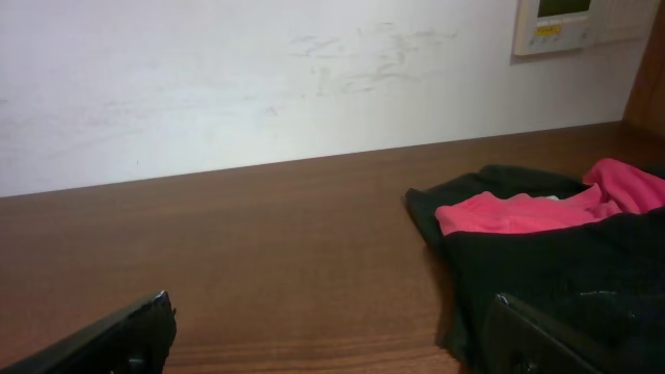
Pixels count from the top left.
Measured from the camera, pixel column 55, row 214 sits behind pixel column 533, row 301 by 0.287 meters.
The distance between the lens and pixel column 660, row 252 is 0.297 meters.
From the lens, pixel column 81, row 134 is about 0.602 meters away.
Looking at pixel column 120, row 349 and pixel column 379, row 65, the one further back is pixel column 379, row 65.
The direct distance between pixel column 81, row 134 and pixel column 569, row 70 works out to 0.884 meters.
